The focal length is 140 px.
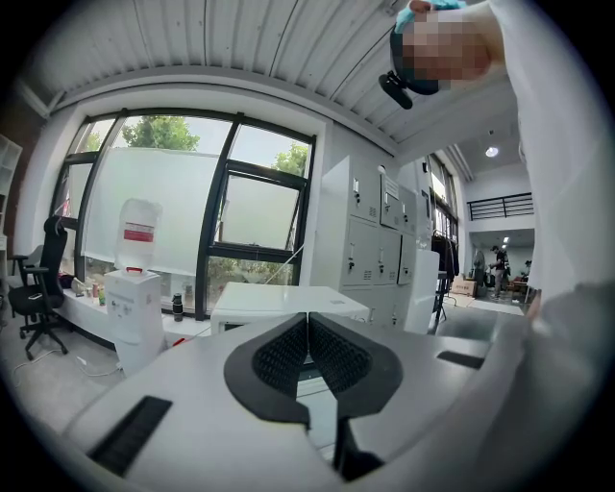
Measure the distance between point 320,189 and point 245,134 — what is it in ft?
3.66

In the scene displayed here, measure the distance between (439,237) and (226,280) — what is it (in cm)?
338.0

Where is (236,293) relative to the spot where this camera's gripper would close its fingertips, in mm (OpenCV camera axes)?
(-214, 97, 286)

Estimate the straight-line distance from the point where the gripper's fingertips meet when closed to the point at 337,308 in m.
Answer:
0.31

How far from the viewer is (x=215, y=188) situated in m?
1.16

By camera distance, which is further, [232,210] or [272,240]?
[272,240]

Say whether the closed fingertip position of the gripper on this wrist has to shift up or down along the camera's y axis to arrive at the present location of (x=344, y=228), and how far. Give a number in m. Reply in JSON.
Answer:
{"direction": "up", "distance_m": 0.147}

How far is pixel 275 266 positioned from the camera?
1.48m

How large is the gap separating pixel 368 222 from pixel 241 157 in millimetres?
1419

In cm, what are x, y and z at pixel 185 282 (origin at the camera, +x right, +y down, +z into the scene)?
(-115.2, 38.3, 113.2)

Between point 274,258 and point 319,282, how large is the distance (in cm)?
55.5

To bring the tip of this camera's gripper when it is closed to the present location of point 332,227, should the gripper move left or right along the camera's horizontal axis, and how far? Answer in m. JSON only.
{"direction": "right", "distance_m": 0.176}

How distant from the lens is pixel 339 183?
99.7 centimetres

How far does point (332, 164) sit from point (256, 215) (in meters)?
0.98

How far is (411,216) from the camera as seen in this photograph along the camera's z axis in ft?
3.87

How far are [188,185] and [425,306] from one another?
2.71 metres

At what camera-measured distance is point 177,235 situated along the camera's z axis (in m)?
1.10

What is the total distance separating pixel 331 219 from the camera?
1053 mm

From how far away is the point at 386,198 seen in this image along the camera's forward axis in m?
1.02

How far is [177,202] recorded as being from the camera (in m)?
1.10

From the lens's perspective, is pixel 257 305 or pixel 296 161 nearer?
pixel 257 305

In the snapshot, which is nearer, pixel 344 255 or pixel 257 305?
pixel 257 305

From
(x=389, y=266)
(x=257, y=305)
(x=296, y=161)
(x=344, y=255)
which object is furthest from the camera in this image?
(x=296, y=161)

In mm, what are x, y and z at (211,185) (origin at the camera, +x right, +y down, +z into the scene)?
(-867, -528, 1148)

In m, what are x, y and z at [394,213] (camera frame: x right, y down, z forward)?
(0.720, -0.241, 1.068)

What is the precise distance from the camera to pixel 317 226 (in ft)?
4.07

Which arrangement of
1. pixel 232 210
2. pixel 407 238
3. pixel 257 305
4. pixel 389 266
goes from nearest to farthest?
pixel 257 305 → pixel 389 266 → pixel 407 238 → pixel 232 210
